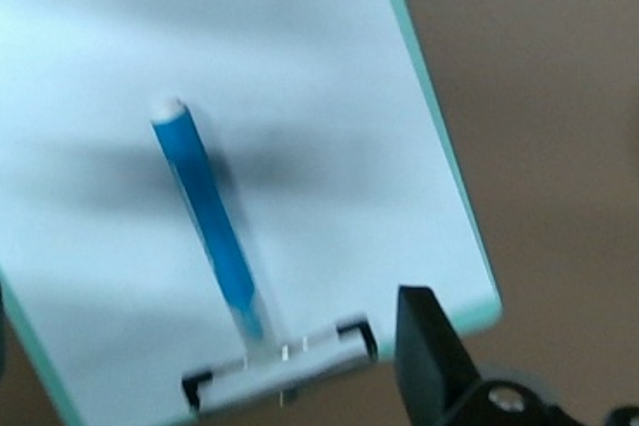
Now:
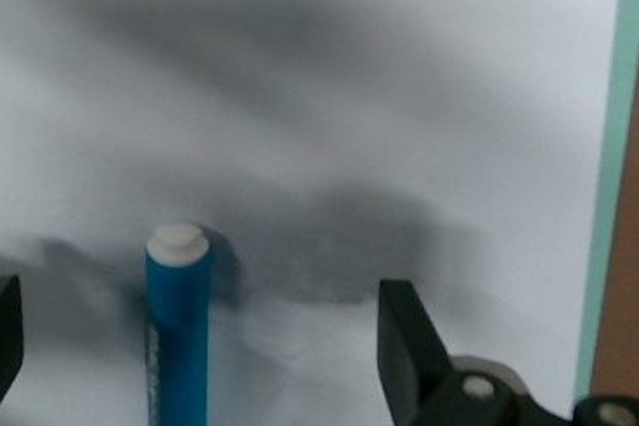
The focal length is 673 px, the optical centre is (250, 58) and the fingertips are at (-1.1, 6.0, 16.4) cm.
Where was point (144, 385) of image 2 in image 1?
[186, 210]
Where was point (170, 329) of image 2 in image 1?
[181, 163]
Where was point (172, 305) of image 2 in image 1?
[178, 148]
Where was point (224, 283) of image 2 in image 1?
[205, 129]
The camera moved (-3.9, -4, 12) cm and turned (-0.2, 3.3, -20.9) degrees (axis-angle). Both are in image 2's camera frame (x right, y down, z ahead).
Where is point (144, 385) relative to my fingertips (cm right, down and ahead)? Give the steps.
Same point in image 1: (186, 210)
Lens distortion: small
Corrected for the turn = (186, 210) rotated by (0.2, -3.3, 20.9) degrees = (97, 169)
Shift in y = 169 - 385 = -216 px
Pixels from centre = 169 - 58 = 111 px
Depth = (focal length * move down - pixels from centre * move ahead) / shift = (673 * (-4) - 111 * 12) / (-216) = (-2692 - 1332) / (-216) = -4024 / (-216) = 18.6 cm
Right of the camera = (x - centre x) * depth / focal length = (144 - 250) * 18.6 / 673 = -2.9 cm
Down from the camera = (y - centre y) * depth / focal length = (385 - 58) * 18.6 / 673 = 9.0 cm
Offset = (right, down, depth) - fingertips = (-2.9, 9.0, 18.6) - (-1.1, 6.0, 16.4) = (-1.8, 3.0, 2.2) cm
Between the fingers? no
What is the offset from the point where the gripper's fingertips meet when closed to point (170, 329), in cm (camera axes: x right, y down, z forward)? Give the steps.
Same point in image 1: (181, 163)
Lens distortion: small
Corrected for the turn = (181, 163) rotated by (0.2, -3.3, 20.9) degrees = (110, 123)
Shift in y = 123 - 329 = -206 px
Pixels from centre = 123 - 58 = 65 px
Depth = (focal length * move down - pixels from centre * move ahead) / shift = (673 * (-4) - 65 * 12) / (-206) = (-2692 - 780) / (-206) = -3472 / (-206) = 16.9 cm
Right of the camera = (x - centre x) * depth / focal length = (170 - 250) * 16.9 / 673 = -2.0 cm
Down from the camera = (y - centre y) * depth / focal length = (329 - 58) * 16.9 / 673 = 6.8 cm
Offset = (right, down, depth) - fingertips = (-2.0, 6.8, 16.9) - (-1.1, 6.0, 16.4) = (-0.9, 0.8, 0.5) cm
Between the fingers? yes
